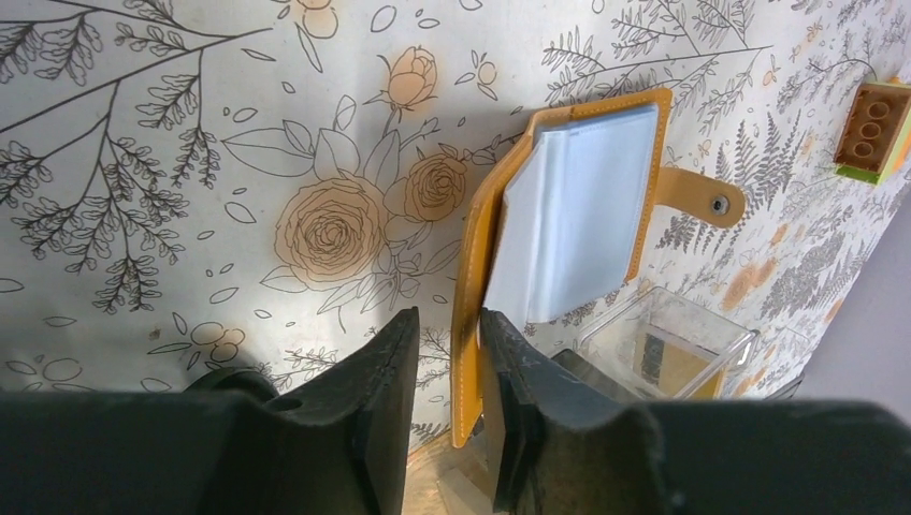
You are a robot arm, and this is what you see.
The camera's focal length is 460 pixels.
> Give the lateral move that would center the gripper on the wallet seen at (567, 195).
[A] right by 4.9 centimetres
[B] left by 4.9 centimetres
[A]
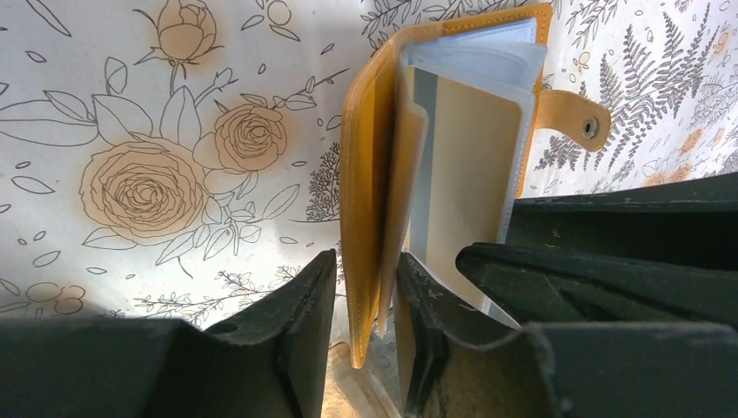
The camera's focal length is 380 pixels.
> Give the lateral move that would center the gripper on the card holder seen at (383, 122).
Right by 0.6 centimetres.
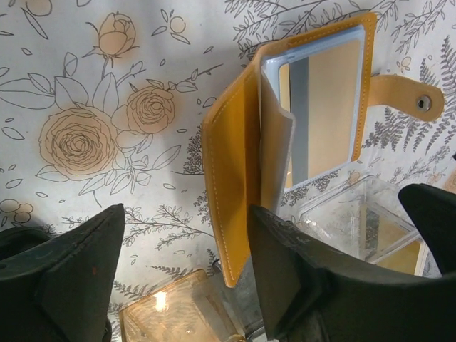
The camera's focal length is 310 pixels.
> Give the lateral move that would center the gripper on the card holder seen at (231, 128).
Right by 1.9 centimetres.
